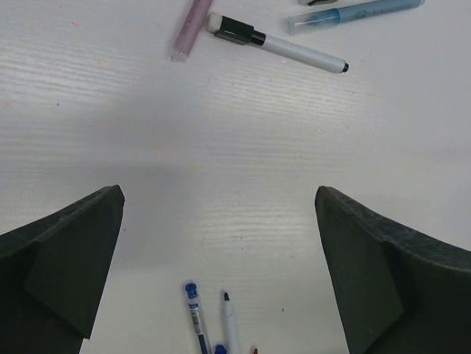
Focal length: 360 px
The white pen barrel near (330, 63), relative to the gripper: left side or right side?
Right.
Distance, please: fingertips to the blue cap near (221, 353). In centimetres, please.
18.0 cm.
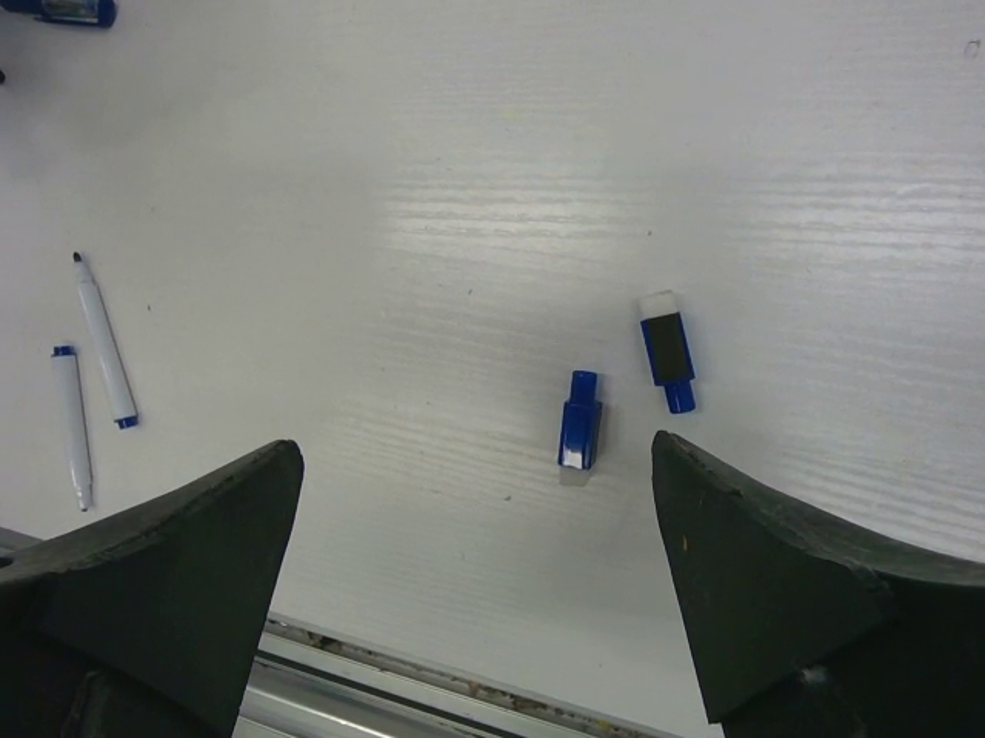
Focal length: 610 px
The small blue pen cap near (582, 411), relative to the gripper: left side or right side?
Right.
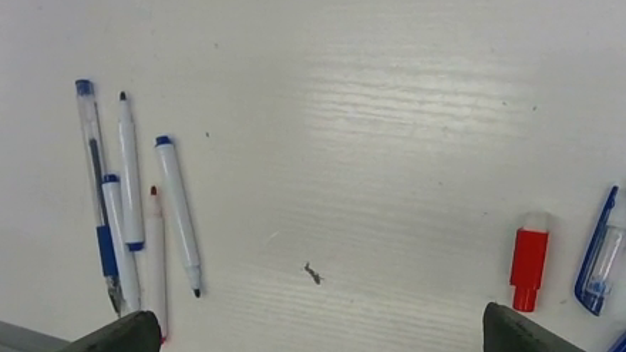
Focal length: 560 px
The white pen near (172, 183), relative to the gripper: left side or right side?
Left.
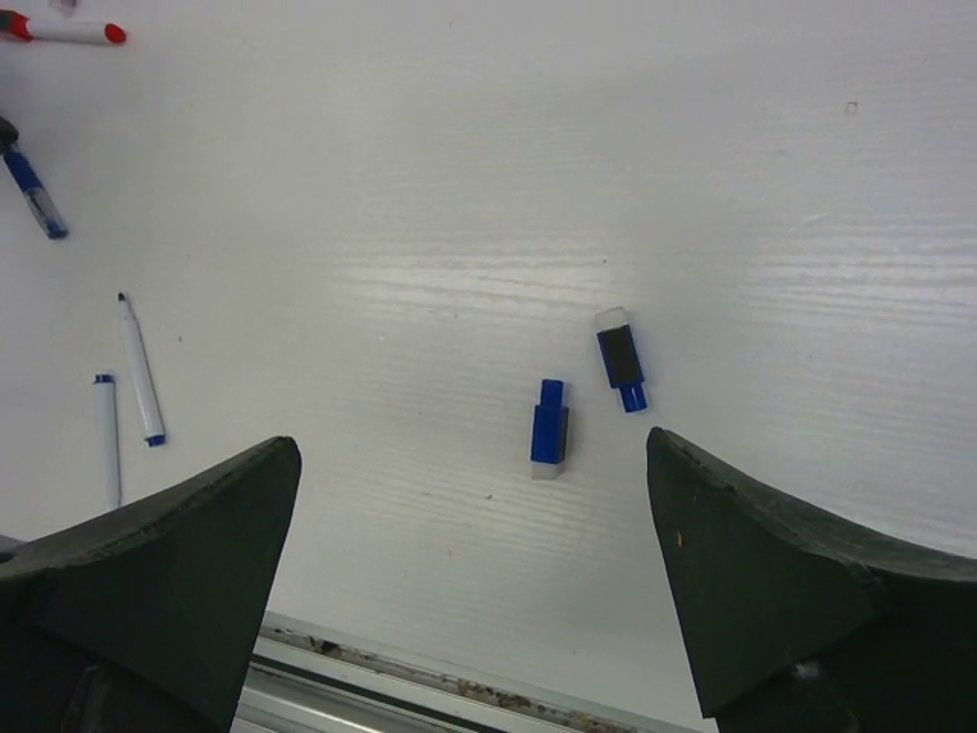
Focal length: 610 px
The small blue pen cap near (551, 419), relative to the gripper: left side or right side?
Right.
